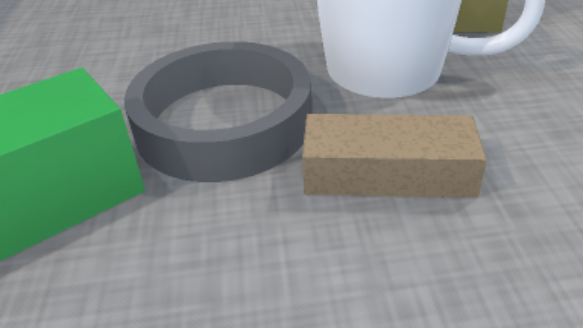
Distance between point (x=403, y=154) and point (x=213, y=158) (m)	0.08
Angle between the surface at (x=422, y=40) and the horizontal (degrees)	84
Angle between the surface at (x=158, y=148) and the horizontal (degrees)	90
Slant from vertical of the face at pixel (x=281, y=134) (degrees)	0
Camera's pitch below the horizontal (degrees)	41
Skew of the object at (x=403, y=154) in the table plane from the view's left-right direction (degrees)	5
